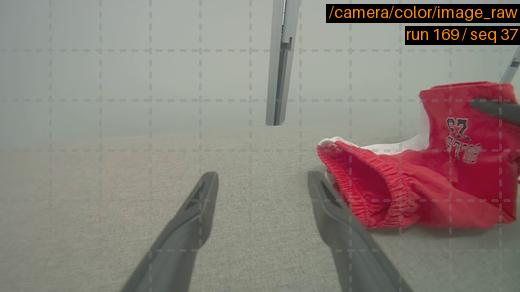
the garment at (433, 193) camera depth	19.0 centimetres
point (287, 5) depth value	62.0 centimetres
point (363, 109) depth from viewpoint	83.2 centimetres
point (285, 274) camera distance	17.3 centimetres
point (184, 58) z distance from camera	61.1 centimetres
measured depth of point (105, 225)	20.7 centimetres
